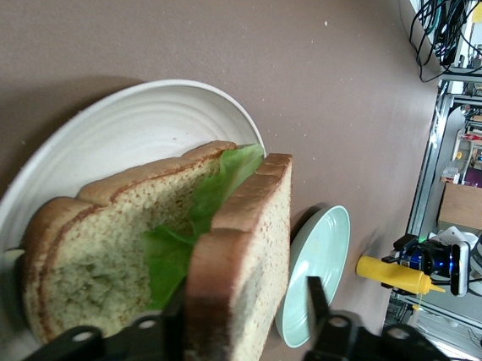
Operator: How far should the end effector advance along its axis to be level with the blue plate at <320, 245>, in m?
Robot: 0.320 meters.
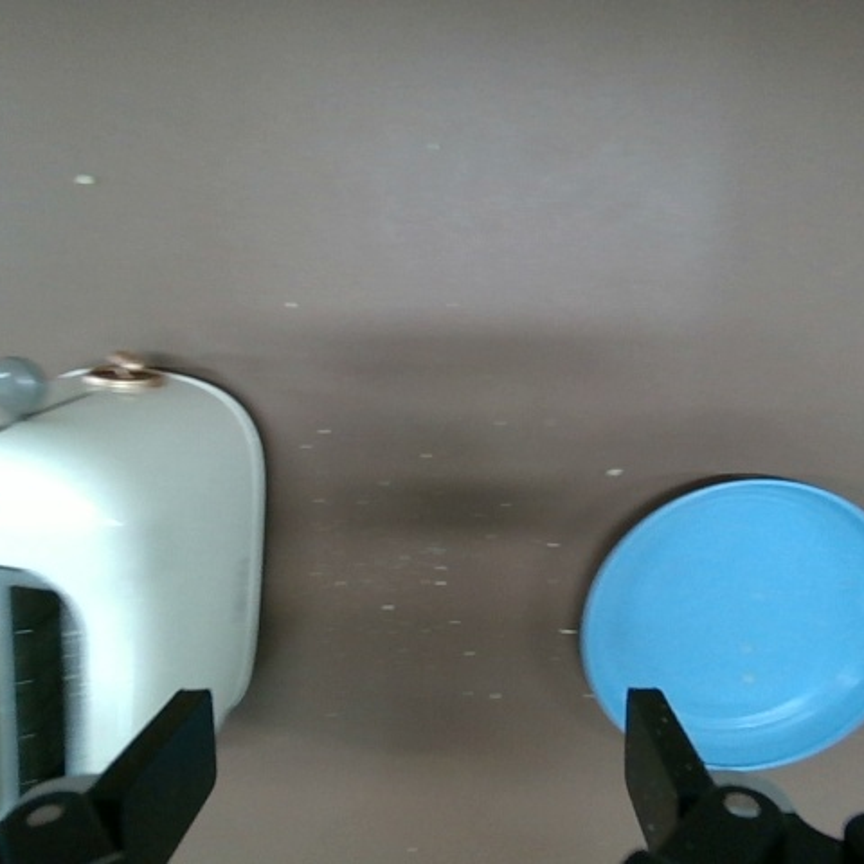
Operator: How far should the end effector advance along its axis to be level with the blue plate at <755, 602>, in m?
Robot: 0.270 meters.
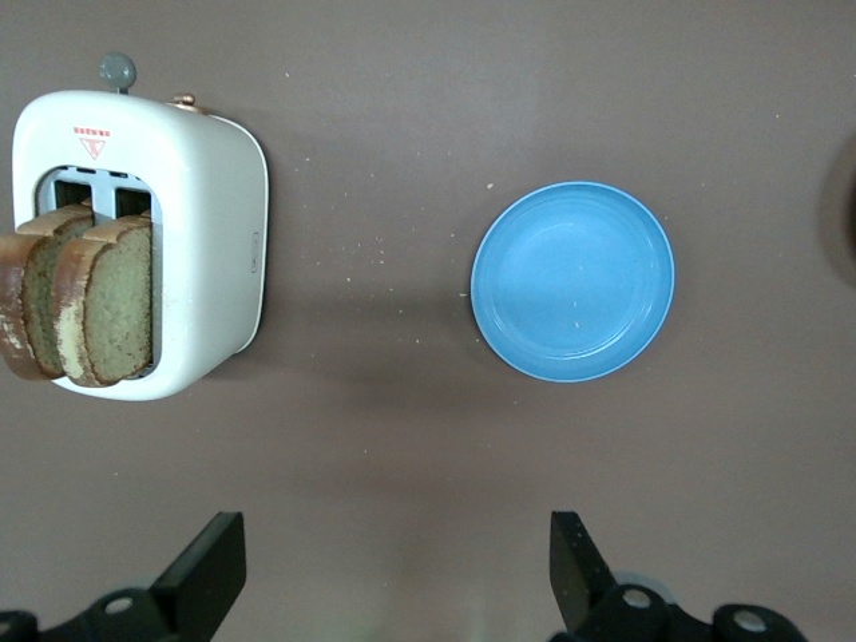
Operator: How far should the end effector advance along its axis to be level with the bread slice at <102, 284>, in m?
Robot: 0.157 meters.
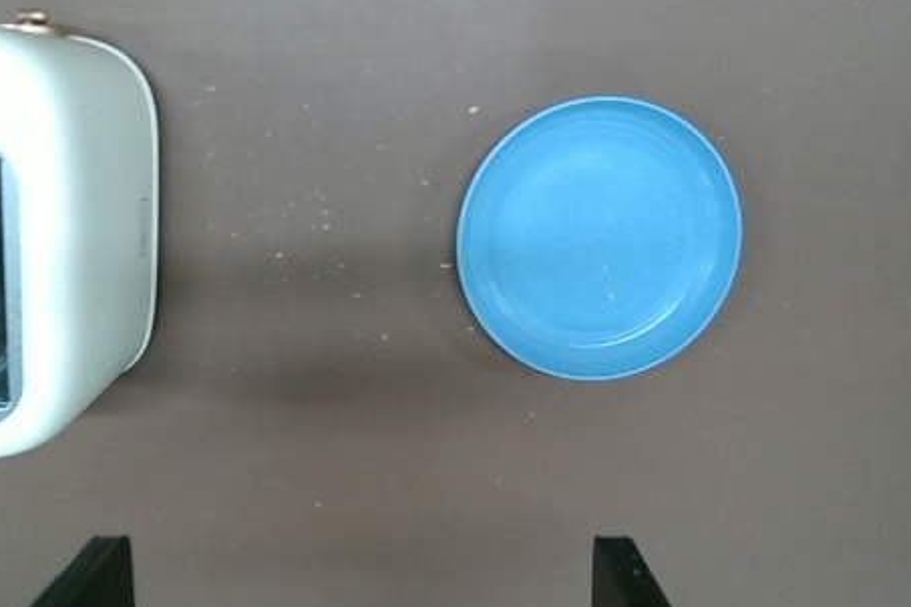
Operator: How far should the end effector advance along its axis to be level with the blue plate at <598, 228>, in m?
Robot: 0.393 meters.
